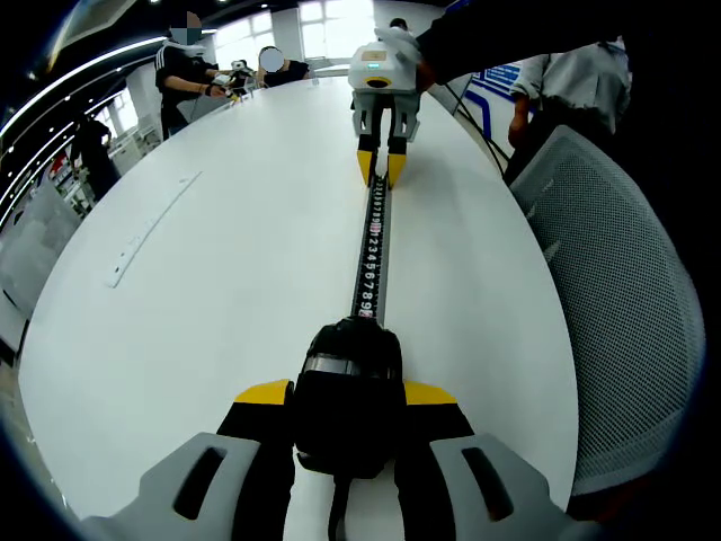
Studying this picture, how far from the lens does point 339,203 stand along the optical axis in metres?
0.283

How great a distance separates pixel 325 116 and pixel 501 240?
54.9cm

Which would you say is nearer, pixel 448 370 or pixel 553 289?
pixel 448 370

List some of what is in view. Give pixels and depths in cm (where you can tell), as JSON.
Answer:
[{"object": "grey mesh chair", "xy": [631, 293]}, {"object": "black tape measure", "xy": [348, 372], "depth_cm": 8.6}]

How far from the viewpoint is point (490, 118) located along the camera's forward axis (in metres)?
1.948

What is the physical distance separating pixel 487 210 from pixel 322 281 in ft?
0.764

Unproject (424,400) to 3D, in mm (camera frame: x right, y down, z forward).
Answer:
(29, 53, 87)

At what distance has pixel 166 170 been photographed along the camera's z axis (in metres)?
0.439

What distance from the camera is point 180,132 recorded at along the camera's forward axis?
0.744 meters

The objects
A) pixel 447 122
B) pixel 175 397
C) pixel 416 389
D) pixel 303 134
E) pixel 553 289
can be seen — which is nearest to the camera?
pixel 416 389

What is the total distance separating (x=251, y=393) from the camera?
87mm

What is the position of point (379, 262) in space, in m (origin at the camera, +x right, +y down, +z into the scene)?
(0.022, -0.011, 0.218)

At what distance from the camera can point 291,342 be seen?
17.9 centimetres

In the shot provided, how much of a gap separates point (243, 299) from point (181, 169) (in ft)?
1.525

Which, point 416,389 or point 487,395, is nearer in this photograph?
point 416,389

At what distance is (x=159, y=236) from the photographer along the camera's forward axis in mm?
271

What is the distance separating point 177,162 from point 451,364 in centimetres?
72.8

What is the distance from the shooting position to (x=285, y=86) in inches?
45.49
